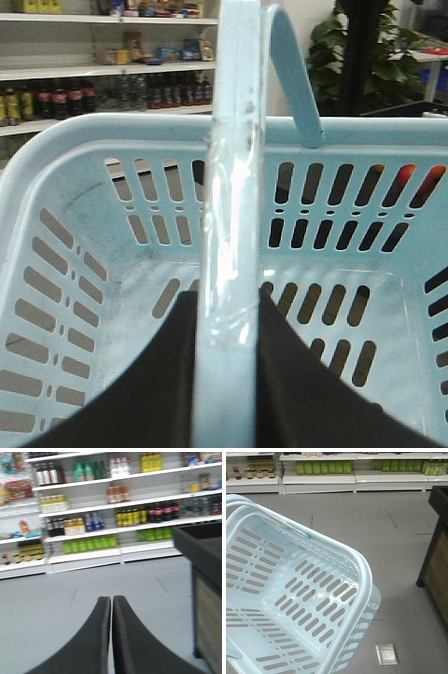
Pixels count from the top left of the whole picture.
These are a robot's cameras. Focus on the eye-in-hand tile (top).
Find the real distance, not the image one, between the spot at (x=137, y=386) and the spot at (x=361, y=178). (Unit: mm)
about 222 mm
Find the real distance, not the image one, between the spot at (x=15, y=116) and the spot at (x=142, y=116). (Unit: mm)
about 2644 mm
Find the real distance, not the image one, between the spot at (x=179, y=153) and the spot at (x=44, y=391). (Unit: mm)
about 148 mm
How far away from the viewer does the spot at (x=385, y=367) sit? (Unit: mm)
about 316 mm
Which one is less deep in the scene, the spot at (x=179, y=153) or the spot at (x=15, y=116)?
the spot at (x=179, y=153)
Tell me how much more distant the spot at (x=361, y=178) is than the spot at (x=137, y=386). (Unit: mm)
about 194 mm
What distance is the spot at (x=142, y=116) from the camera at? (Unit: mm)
about 241 mm
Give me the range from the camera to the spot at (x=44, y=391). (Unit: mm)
about 255 mm
